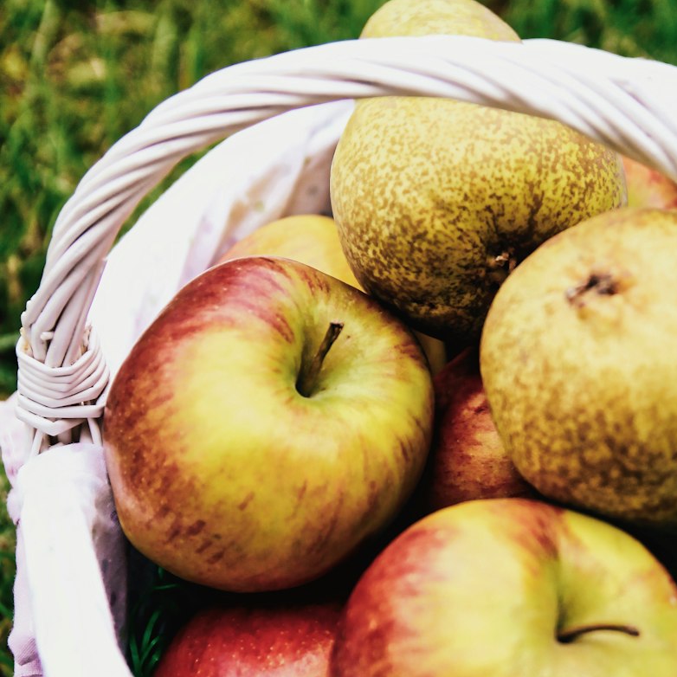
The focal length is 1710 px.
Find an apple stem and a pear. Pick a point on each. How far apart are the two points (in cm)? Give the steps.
Apple stem: at (593, 628), depth ≈ 35.5 cm
Pear: at (660, 396), depth ≈ 35.3 cm
Gap in the image plane ≈ 5.0 cm
Depth gap = 35.5 − 35.3 = 0.2 cm
Straight-line distance = √(gap in the image plane² + depth gap²) = √(5.0² + 0.2²) = 5.0 cm
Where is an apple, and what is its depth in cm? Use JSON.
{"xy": [509, 664], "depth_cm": 33.9}
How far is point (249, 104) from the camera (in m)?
0.366
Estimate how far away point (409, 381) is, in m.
0.405
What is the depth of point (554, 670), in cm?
34.1
